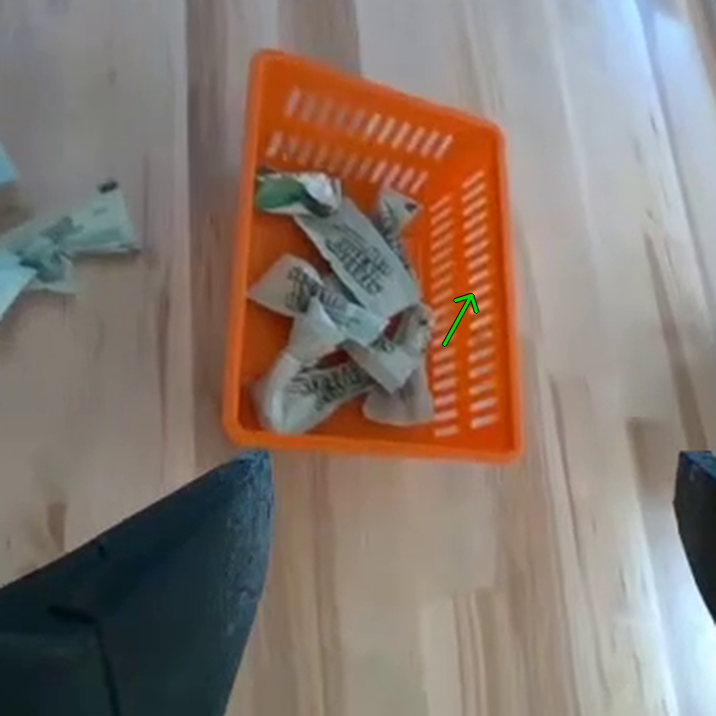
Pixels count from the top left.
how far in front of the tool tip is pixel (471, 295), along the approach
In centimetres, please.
~19.2cm

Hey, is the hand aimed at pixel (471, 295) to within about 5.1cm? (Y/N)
Y

